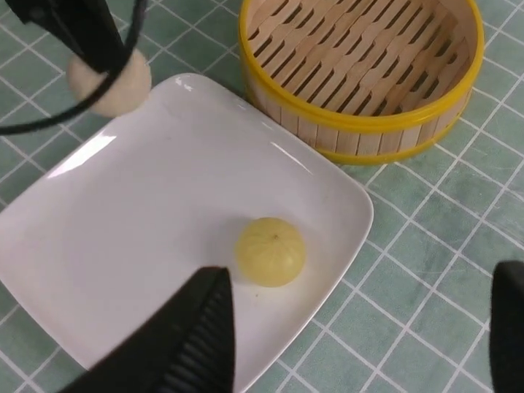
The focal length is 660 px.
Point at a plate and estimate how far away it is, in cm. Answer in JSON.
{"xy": [133, 216], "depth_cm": 55.0}
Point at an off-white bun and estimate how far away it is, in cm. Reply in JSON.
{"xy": [126, 94], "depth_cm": 46.9}
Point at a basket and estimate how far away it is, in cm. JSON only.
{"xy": [363, 36], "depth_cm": 64.1}
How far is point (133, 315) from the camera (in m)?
0.51
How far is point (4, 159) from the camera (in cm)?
58.1
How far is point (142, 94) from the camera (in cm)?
48.3
